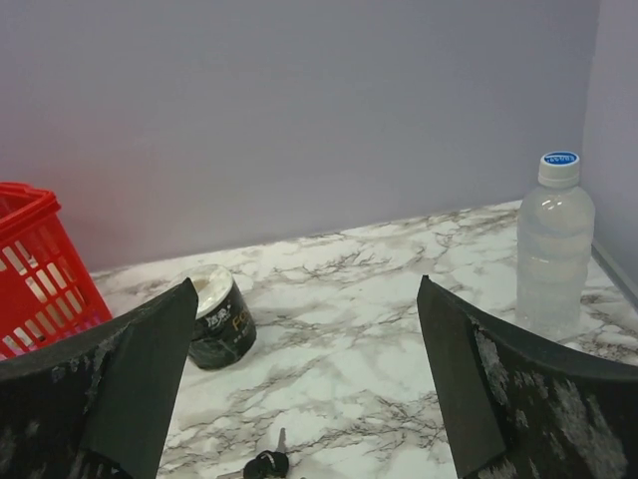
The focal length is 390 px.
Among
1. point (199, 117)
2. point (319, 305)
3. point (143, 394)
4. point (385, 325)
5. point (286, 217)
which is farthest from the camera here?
point (286, 217)

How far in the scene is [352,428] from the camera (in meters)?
0.407

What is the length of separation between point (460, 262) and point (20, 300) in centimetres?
60.2

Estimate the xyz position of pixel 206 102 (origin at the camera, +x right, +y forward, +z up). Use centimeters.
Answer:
(-17.8, 60.4, 21.6)

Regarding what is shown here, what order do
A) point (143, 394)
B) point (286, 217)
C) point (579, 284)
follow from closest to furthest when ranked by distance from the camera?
point (143, 394), point (579, 284), point (286, 217)

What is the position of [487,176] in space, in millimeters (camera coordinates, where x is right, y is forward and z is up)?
(275, 646, 108)

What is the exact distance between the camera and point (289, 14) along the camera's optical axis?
526 mm

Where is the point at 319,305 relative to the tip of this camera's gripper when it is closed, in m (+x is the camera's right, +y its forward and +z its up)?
(0.003, 0.420, -0.073)

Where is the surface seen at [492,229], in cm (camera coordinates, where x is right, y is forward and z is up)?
(26.9, 61.3, 2.0)

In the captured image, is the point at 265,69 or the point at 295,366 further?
the point at 265,69

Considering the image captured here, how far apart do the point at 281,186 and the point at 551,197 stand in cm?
43.8

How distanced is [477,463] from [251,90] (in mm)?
587

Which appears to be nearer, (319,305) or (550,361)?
(550,361)

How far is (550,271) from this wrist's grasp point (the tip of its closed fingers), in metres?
0.329

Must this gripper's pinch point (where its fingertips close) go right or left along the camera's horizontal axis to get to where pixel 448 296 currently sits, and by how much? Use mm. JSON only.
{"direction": "right", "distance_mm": 46}

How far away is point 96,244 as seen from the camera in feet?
2.586

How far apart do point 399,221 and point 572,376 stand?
64.6cm

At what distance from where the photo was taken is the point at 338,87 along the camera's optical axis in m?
0.579

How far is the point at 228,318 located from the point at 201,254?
1.036ft

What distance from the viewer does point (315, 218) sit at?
28.17 inches

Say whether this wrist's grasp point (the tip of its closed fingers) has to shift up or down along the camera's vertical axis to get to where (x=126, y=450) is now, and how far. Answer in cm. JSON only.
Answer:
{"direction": "down", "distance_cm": 3.3}

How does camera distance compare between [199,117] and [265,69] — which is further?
[199,117]

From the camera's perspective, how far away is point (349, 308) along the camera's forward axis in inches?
21.67

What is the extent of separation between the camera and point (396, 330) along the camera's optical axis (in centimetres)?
49.7

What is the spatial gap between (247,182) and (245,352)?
0.298 m

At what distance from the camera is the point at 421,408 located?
405mm

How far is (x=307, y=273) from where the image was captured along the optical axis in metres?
0.639
